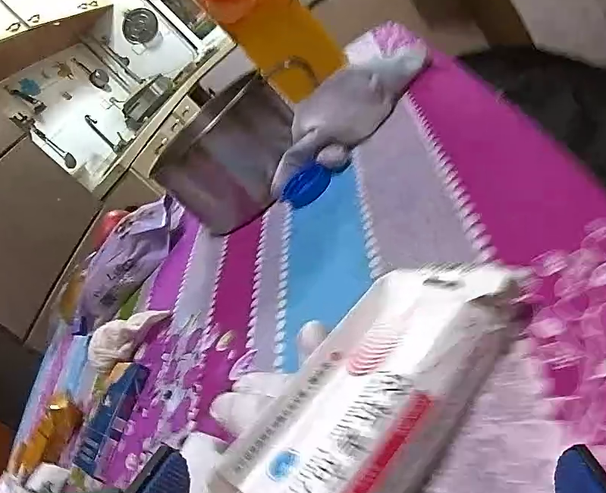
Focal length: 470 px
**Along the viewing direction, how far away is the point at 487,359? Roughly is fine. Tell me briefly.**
About 15 centimeters.

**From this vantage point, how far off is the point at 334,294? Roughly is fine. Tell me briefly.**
Somewhere near 26 centimeters.

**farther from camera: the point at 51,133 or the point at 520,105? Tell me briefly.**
The point at 51,133.

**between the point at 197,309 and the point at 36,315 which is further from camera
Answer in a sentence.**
The point at 36,315 is deeper.

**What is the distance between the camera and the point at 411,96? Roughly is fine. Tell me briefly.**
37 centimeters.

